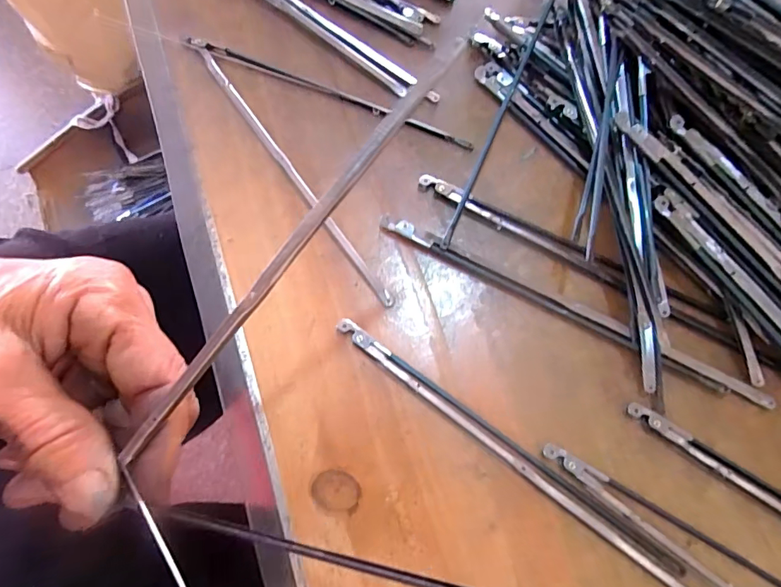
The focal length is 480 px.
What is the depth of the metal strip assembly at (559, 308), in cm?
22.1
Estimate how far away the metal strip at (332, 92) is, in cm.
25.5
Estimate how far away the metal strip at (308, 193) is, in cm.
24.2
